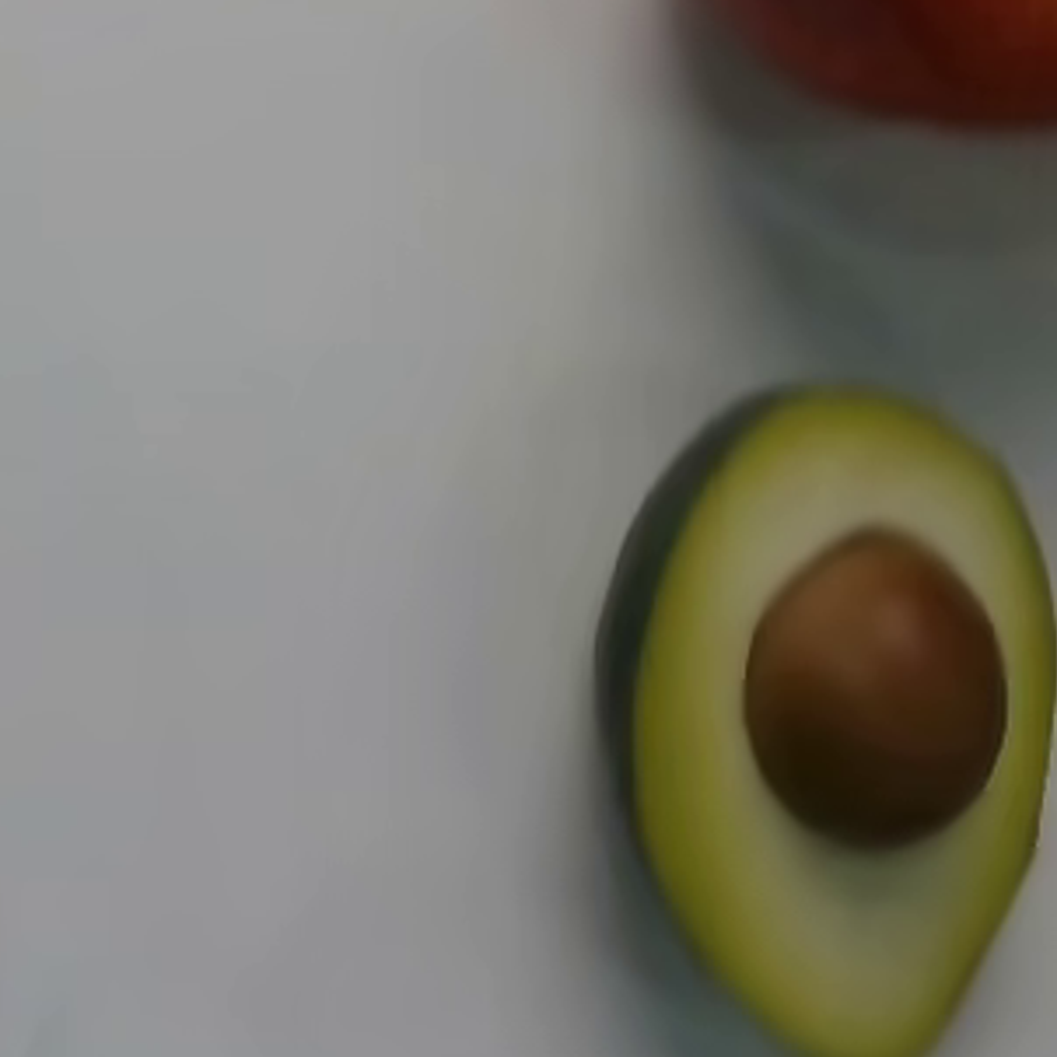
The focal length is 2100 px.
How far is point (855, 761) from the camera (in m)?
0.240
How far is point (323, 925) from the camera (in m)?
0.295
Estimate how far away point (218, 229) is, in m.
0.286
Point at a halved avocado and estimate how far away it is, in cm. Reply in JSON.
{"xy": [841, 726], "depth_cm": 23.9}
